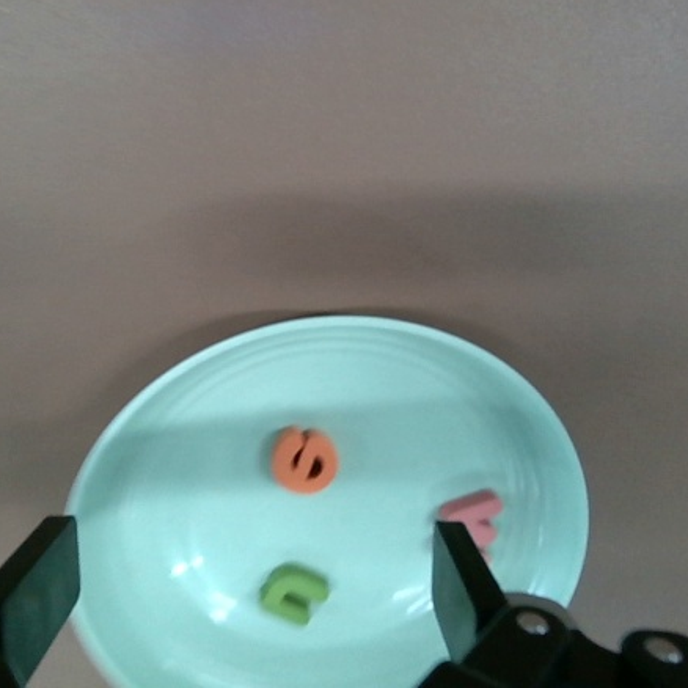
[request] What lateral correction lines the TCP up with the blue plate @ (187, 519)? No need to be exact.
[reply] 0.03 meters left
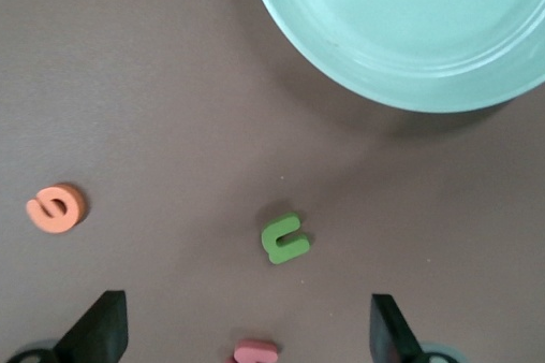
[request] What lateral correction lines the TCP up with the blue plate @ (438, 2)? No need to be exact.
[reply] 0.09 meters right
